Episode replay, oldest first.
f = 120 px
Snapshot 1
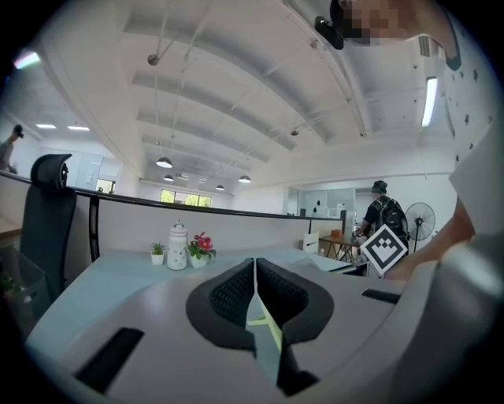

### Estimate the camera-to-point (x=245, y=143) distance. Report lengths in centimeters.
444 cm

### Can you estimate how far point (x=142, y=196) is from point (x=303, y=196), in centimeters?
751 cm

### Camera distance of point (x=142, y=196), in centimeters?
431 cm

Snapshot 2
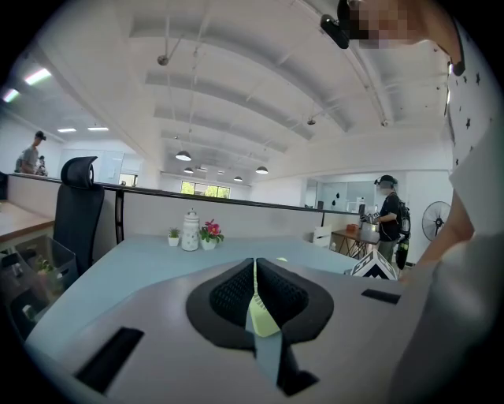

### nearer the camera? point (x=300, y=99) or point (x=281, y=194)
point (x=300, y=99)

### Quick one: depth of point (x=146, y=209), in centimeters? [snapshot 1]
47 cm

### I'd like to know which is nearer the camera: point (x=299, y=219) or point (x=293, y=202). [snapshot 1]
point (x=299, y=219)

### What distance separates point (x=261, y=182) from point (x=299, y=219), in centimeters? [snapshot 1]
457 cm

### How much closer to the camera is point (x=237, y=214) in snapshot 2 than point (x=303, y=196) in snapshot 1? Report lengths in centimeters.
462 cm

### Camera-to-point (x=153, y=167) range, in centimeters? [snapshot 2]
434 cm

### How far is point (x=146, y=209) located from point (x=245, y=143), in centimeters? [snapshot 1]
462 cm

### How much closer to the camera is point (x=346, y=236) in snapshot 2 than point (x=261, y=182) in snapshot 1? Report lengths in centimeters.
440 cm

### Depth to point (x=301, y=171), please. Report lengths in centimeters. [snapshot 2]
446 cm

